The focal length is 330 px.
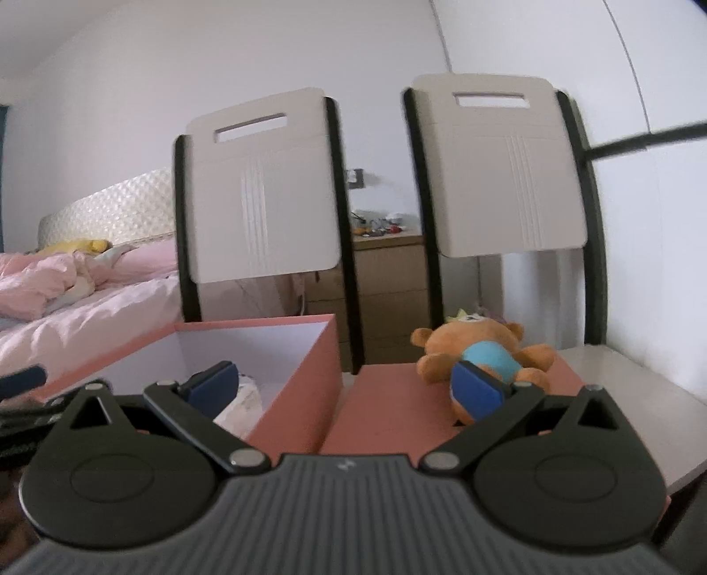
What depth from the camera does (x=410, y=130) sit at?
497 mm

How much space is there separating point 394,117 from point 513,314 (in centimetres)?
93.1

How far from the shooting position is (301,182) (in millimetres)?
536

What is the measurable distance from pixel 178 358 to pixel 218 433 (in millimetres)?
552

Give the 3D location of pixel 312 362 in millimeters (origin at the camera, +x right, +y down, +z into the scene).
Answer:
(-33, 80, 342)

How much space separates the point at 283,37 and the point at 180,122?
664mm

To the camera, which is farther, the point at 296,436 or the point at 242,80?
the point at 242,80

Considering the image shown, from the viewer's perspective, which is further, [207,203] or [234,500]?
[207,203]

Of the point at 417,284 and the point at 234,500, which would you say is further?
the point at 417,284

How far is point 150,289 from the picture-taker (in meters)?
0.609

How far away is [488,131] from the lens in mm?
483

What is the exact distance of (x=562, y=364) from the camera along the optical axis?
374 millimetres

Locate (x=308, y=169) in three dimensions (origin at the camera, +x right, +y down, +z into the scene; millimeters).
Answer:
(-59, -197, 532)

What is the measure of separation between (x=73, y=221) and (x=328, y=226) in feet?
6.027

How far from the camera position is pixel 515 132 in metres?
0.476

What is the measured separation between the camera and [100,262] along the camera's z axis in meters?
0.958

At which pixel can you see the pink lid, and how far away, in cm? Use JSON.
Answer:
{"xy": [389, 406], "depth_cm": 36.0}

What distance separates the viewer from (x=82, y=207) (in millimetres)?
1428
